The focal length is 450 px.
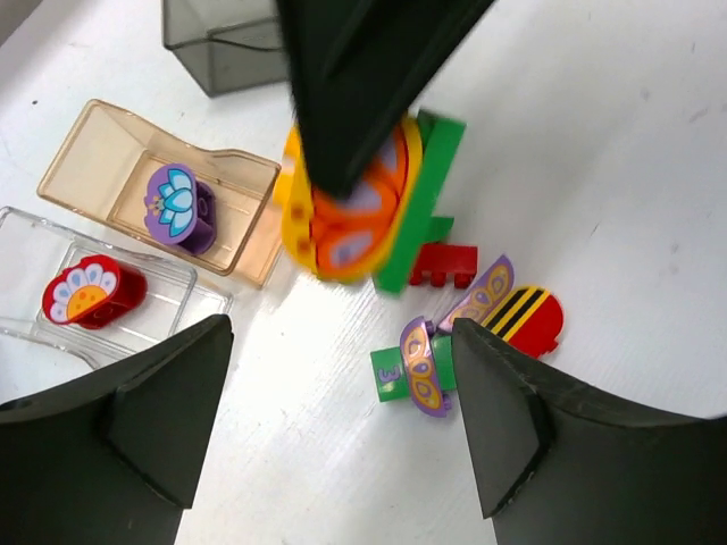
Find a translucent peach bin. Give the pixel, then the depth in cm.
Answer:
(102, 158), 34.3 cm

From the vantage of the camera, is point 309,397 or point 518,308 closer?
point 518,308

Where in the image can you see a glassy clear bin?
[170, 301]

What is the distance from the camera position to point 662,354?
289mm

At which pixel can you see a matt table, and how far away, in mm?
(636, 170), 318 mm

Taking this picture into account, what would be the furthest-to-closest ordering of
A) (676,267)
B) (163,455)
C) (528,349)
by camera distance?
(676,267)
(528,349)
(163,455)

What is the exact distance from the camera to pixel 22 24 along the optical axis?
428 millimetres

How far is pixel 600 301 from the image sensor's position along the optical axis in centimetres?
30.2

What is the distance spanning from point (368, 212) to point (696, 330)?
0.886ft

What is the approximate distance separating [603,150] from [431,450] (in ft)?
0.814

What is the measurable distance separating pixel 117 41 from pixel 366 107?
0.399 metres

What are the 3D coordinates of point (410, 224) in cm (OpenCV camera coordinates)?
(1.8, -1.7, 14.8)

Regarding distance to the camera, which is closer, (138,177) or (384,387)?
(384,387)

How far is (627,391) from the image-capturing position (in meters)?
0.287

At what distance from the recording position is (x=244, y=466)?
1.013 feet

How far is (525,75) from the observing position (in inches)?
13.65

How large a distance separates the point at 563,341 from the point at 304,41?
26.1cm

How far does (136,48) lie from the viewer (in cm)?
40.4

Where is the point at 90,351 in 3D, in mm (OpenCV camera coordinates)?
(-205, 58, 343)

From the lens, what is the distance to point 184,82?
0.389 meters
